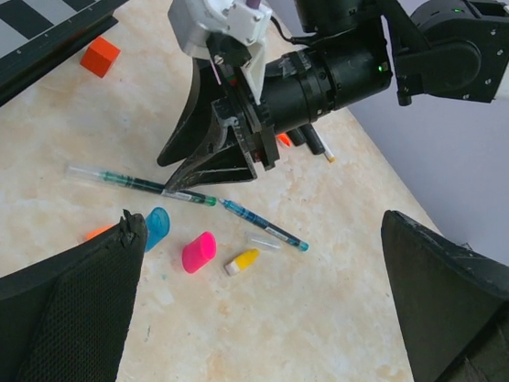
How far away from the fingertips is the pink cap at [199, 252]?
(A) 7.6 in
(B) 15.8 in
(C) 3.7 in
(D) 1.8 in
(A) 7.6 in
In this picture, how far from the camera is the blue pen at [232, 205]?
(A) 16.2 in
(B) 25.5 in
(A) 16.2 in
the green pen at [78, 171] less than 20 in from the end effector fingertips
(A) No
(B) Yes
(B) Yes
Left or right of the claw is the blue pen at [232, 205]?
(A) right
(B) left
(B) left
